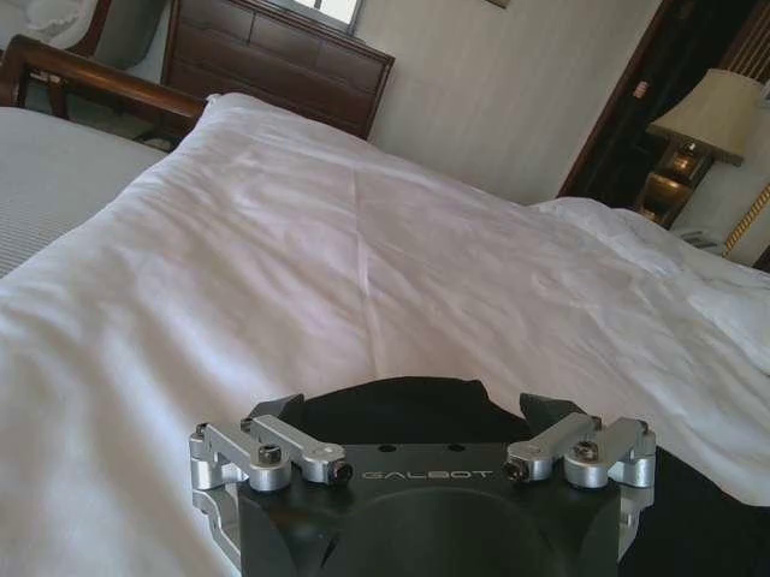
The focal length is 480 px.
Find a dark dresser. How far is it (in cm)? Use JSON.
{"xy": [253, 47], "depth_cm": 245.9}
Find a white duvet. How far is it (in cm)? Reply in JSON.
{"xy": [282, 259], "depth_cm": 53.2}
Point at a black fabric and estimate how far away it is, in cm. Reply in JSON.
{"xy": [696, 531], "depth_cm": 38.7}
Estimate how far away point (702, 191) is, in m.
2.347
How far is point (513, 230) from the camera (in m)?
1.017
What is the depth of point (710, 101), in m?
2.013
